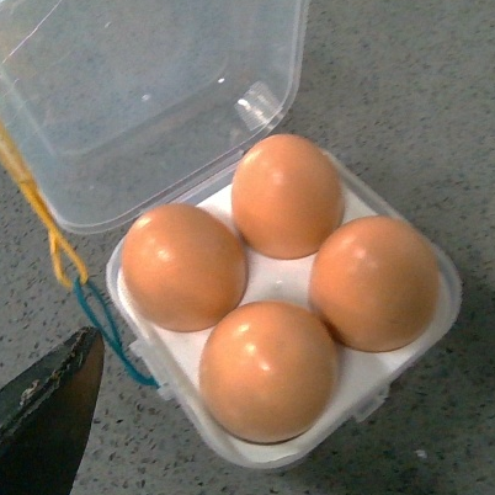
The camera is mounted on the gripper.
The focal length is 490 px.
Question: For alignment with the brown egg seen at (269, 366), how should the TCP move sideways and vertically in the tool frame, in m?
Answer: left by 0.004, down by 0.027

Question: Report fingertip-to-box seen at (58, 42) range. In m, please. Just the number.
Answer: 0.103

